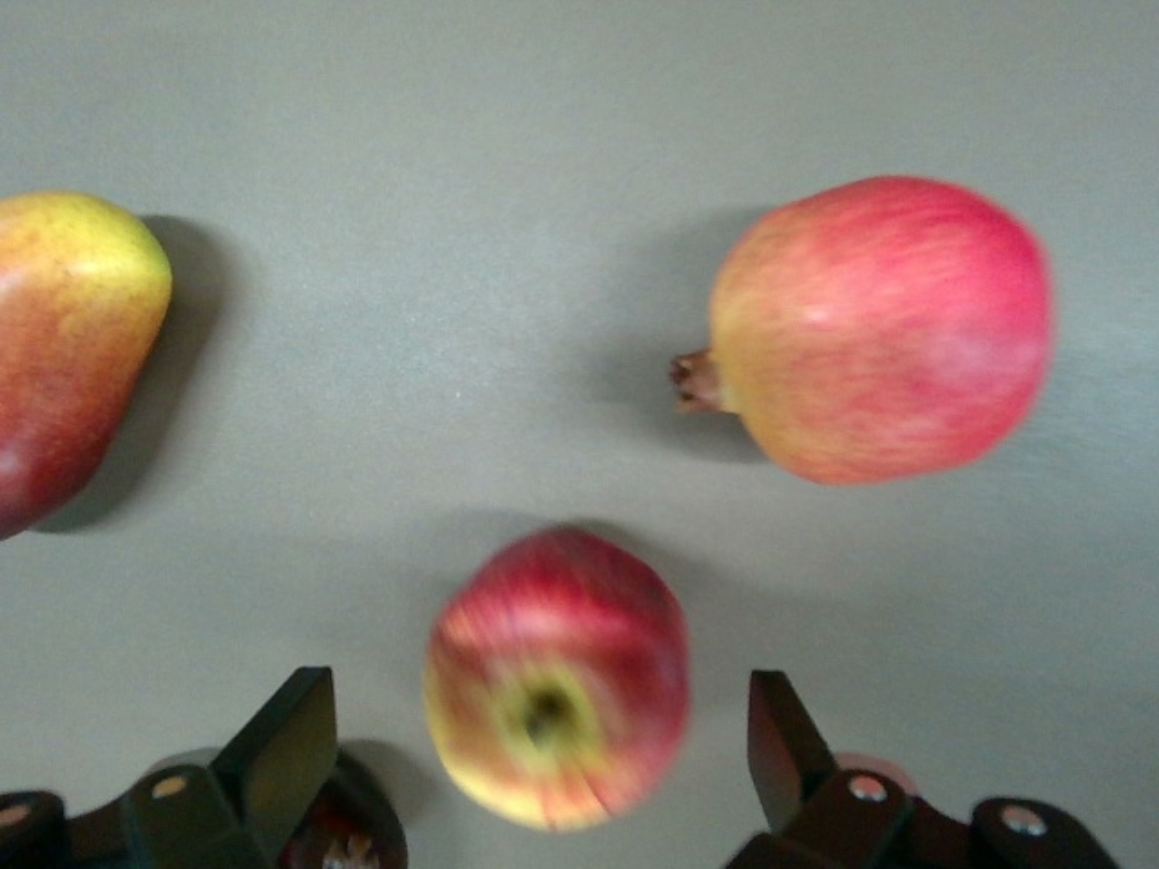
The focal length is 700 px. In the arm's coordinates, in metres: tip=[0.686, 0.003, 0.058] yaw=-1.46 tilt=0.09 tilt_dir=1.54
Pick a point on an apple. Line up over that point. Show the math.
Apple: at (556, 674)
Spot straight below the gripper: (541, 707)
Gap right in the picture ≈ 0.004 m
Gap up in the picture ≈ 0.008 m
Picture right, in the arm's axes = (cos(yaw), sin(yaw)) = (cos(-1.46), sin(-1.46)) = (0.111, -0.994)
Picture up, in the arm's axes = (-sin(yaw), cos(yaw)) = (0.994, 0.111)
Move = gap right · picture right + gap up · picture up = 0.004 · (0.111, -0.994) + 0.008 · (0.994, 0.111) = (0.008, -0.003) m
Goal = tip + move = (0.686, 0.003) + (0.008, -0.003) = (0.694, 0.000) m
Length of the move = √(0.008² + (-0.003)²) = 0.009 m
Lined up to begin with (within 0.02 m)? 0.009 < 0.02, so yes
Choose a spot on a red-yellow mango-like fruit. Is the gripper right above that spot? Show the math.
Red-yellow mango-like fruit: at (64, 353)
Spot straight below the gripper: (541, 707)
Gap right in the picture ≈ -0.131 m
Gap up in the picture ≈ 0.087 m
Picture right, in the arm's axes = (cos(yaw), sin(yaw)) = (cos(-1.46), sin(-1.46)) = (0.111, -0.994)
Picture up, in the arm's axes = (-sin(yaw), cos(yaw)) = (0.994, 0.111)
Move = gap right · picture right + gap up · picture up = -0.131 · (0.111, -0.994) + 0.087 · (0.994, 0.111) = (0.072, 0.140) m
Goal = tip + move = (0.686, 0.003) + (0.072, 0.140) = (0.758, 0.143) m
Length of the move = √(0.072² + 0.140²) = 0.157 m
Lined up (within 0.02 m)? 0.157 ≥ 0.02, so no
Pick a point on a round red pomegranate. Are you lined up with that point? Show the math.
Round red pomegranate: at (882, 330)
Spot straight below the gripper: (541, 707)
Gap right in the picture ≈ 0.074 m
Gap up in the picture ≈ 0.084 m
Picture right, in the arm's axes = (cos(yaw), sin(yaw)) = (cos(-1.46), sin(-1.46)) = (0.111, -0.994)
Picture up, in the arm's axes = (-sin(yaw), cos(yaw)) = (0.994, 0.111)
Move = gap right · picture right + gap up · picture up = 0.074 · (0.111, -0.994) + 0.084 · (0.994, 0.111) = (0.092, -0.064) m
Goal = tip + move = (0.686, 0.003) + (0.092, -0.064) = (0.778, -0.061) m
Length of the move = √(0.092² + (-0.064)²) = 0.112 m
Lined up (within 0.02 m)? 0.112 ≥ 0.02, so no
